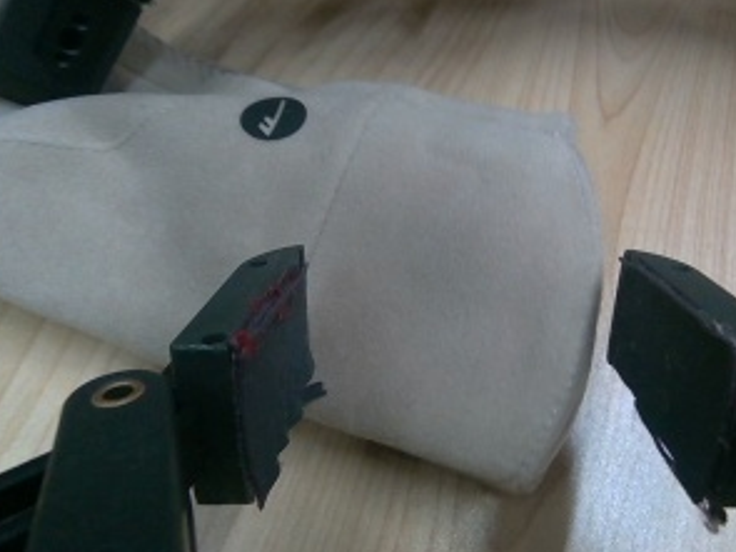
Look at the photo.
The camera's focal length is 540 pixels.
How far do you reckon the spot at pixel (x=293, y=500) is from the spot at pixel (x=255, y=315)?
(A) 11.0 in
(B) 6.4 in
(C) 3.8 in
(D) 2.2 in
D
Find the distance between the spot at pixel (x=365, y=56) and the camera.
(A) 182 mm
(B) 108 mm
A
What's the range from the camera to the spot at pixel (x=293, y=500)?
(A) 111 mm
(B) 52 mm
A
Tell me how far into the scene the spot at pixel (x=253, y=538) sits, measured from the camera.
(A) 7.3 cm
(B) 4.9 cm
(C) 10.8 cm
C
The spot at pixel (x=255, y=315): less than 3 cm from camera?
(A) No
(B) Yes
A
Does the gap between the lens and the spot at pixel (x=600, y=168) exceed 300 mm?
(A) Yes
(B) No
B
